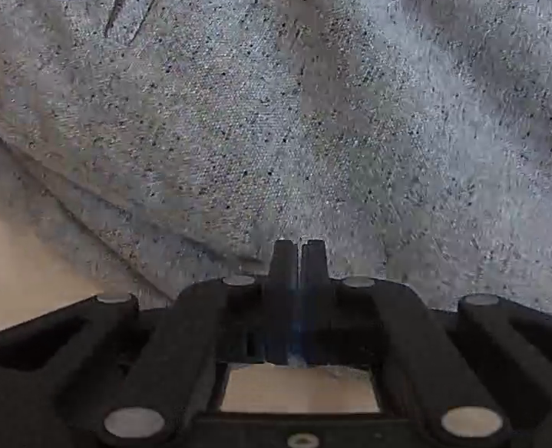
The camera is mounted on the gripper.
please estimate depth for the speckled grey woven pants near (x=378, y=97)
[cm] The speckled grey woven pants near (x=378, y=97) lie at roughly 23.5 cm from the camera.
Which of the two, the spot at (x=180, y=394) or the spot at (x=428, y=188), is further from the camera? In this photo, of the spot at (x=180, y=394) and the spot at (x=428, y=188), the more distant one is the spot at (x=428, y=188).
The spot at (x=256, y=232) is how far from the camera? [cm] As far as I can tell, the spot at (x=256, y=232) is 21.9 cm from the camera.
